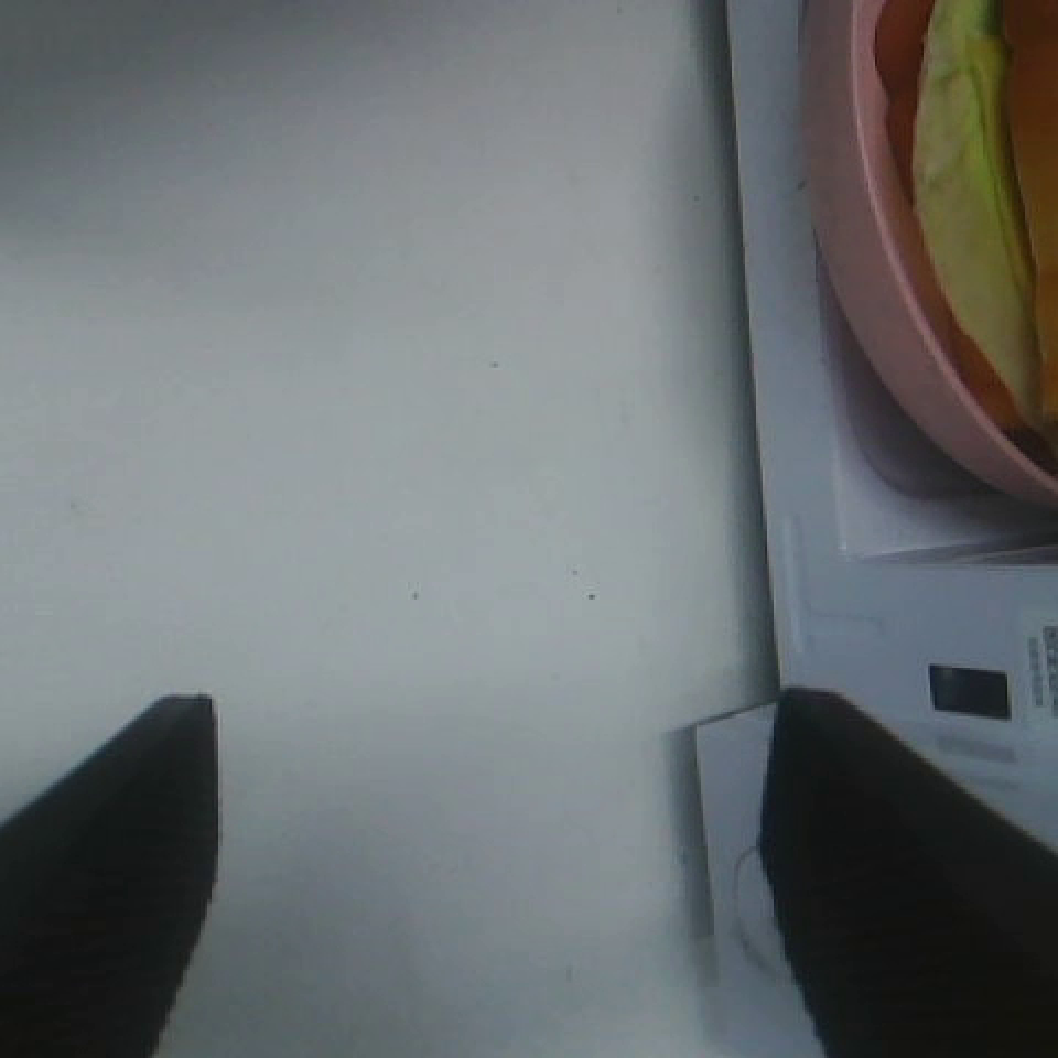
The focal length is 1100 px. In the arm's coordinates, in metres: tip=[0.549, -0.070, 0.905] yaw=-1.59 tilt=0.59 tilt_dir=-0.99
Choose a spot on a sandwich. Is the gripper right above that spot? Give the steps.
Sandwich: at (1045, 199)
Going straight down, the gripper lands at: (145, 589)
Error right in the picture ≈ 0.220 m
Error up in the picture ≈ 0.102 m
Picture right, in the arm's axes = (cos(yaw), sin(yaw)) = (cos(-1.59), sin(-1.59)) = (-0.019, -1.000)
Picture up, in the arm's axes = (-sin(yaw), cos(yaw)) = (1.000, -0.019)
Move = error right * picture right + error up * picture up = 0.220 * (-0.019, -1.000) + 0.102 * (1.000, -0.019) = (0.098, -0.222) m
Target = tip + move = (0.549, -0.070) + (0.098, -0.222) = (0.647, -0.292) m
Distance to move = sqrt(0.098^2 + (-0.222)^2) = 0.243 m
Lined up (within 0.02 m)? 0.243 >= 0.02, so no
